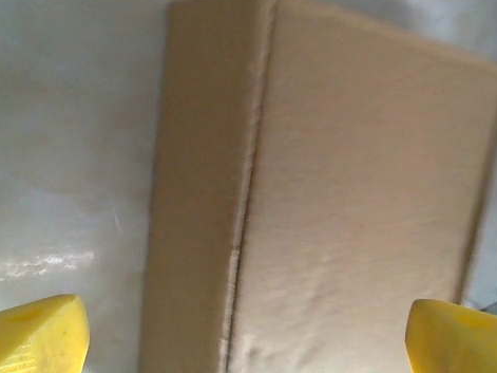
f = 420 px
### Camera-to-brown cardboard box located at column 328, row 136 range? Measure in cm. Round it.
about 12 cm

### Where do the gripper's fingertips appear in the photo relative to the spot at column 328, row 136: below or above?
below

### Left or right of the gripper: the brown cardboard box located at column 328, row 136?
right

